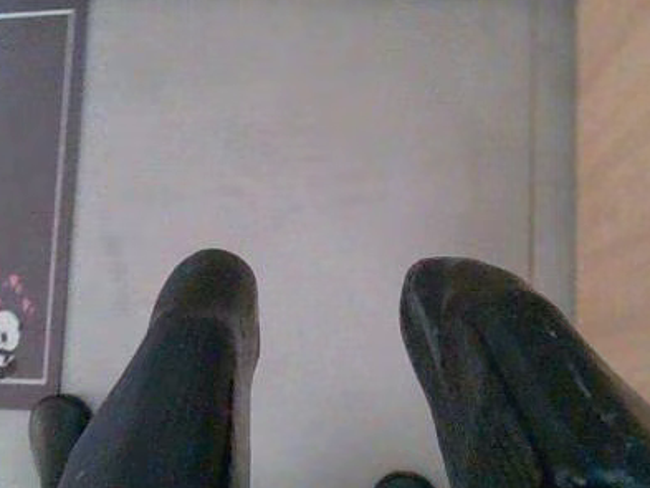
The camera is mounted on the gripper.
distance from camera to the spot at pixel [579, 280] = 0.63 m.
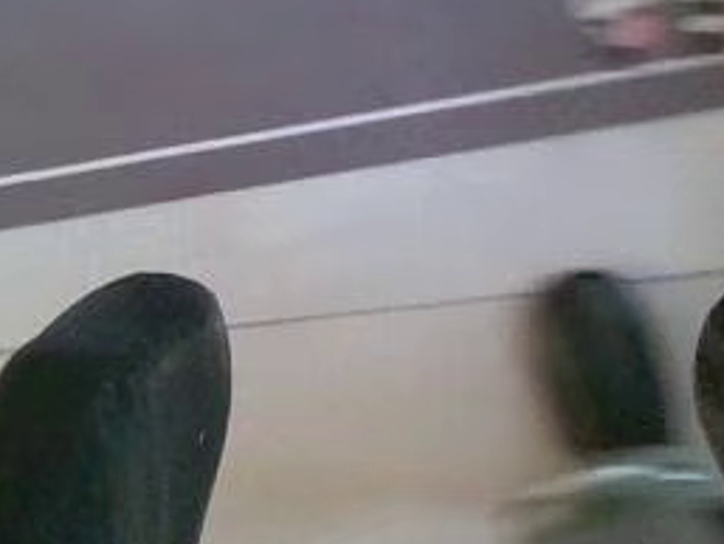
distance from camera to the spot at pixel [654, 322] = 0.63 m.
